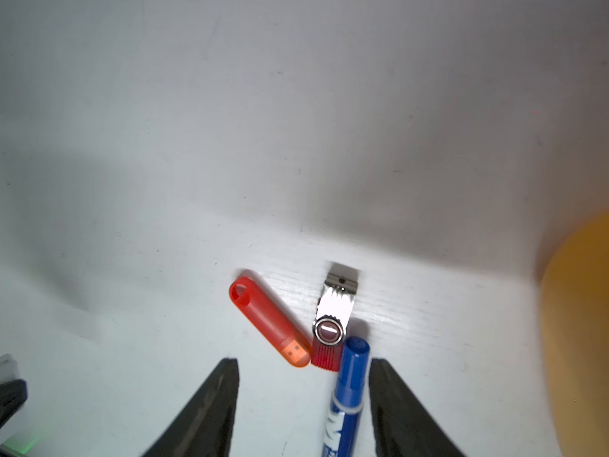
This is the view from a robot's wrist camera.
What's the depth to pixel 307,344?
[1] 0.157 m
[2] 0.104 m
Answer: [1] 0.157 m
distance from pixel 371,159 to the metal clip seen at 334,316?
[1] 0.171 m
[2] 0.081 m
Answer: [2] 0.081 m
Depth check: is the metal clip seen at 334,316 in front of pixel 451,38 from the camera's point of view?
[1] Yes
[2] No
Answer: [2] No
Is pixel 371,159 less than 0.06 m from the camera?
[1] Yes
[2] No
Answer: [2] No
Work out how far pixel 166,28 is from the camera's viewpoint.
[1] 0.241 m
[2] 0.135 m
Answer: [2] 0.135 m
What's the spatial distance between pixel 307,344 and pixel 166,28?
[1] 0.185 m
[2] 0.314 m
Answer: [1] 0.185 m
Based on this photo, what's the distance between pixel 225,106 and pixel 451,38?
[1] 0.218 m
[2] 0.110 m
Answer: [2] 0.110 m
